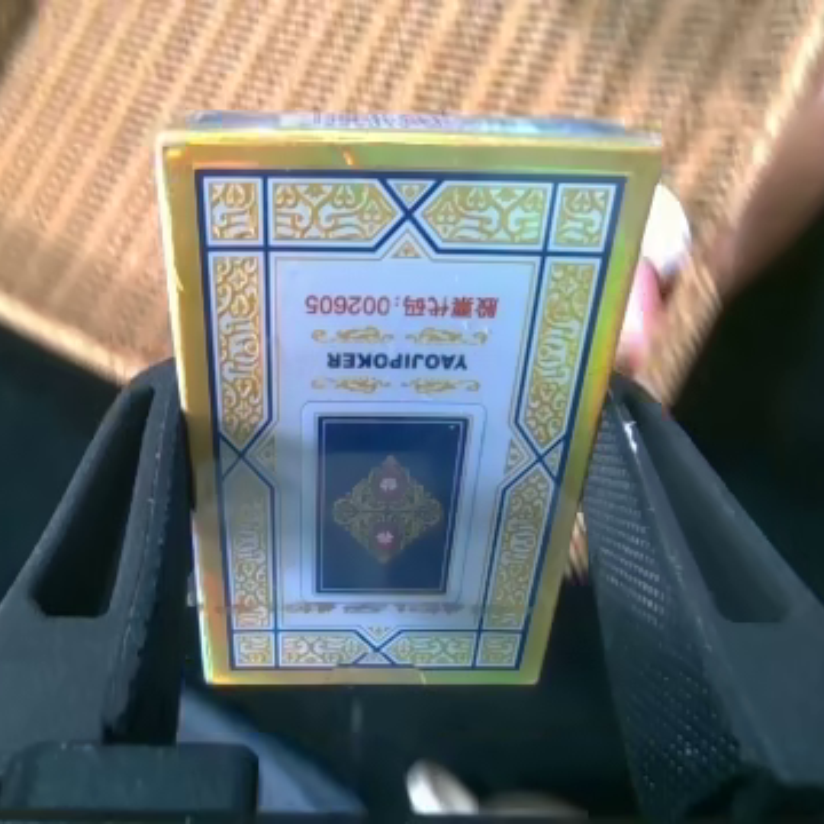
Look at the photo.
For my lab report, what is the width of the card box seen at [399, 413]? No need to be exact.

around 7 centimeters

i need the depth for the card box seen at [399, 413]
No need to be exact.

around 12 centimeters

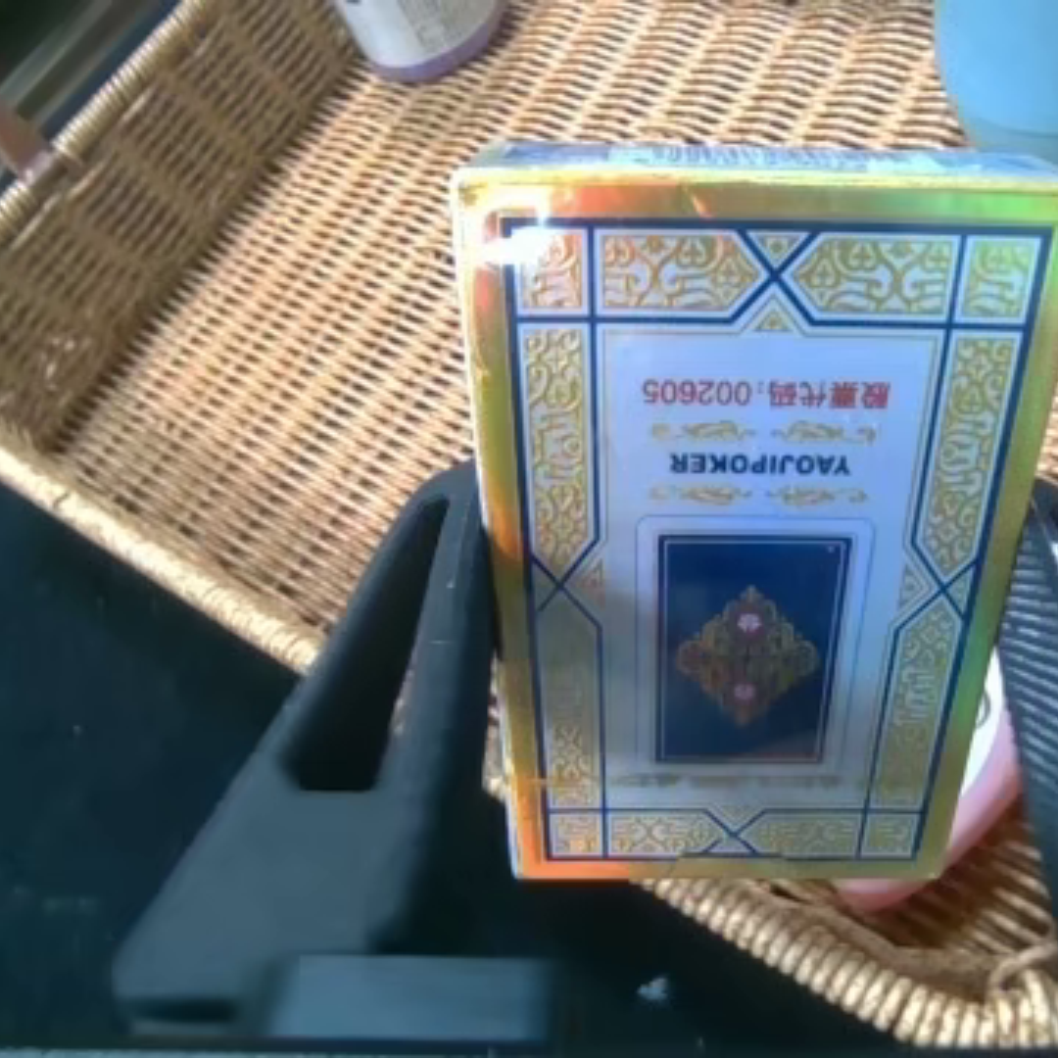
i need the depth for the card box seen at [765, 501]
No need to be exact.

around 11 centimeters

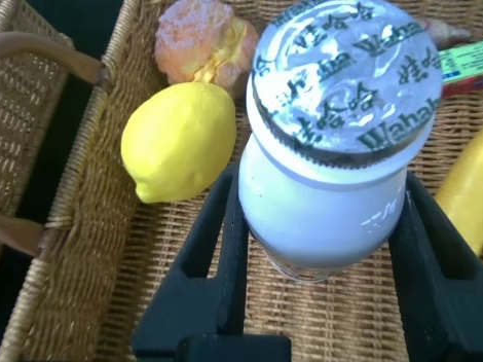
i need the depth for the lemon seen at [178, 139]
No need to be exact.

around 19 centimeters

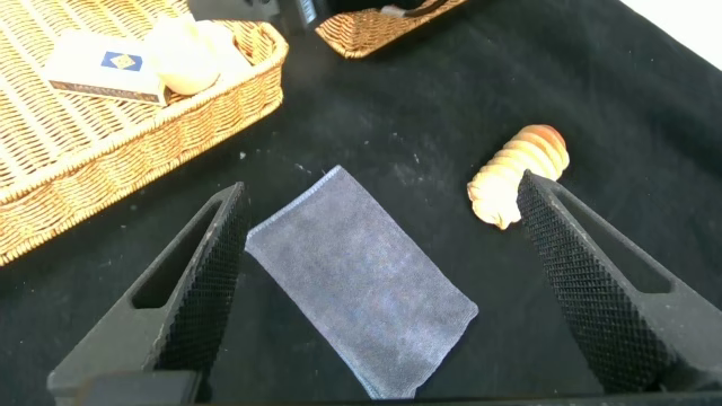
i need the depth for the grey towel seen at [361, 282]
No need to be exact.

around 30 centimeters

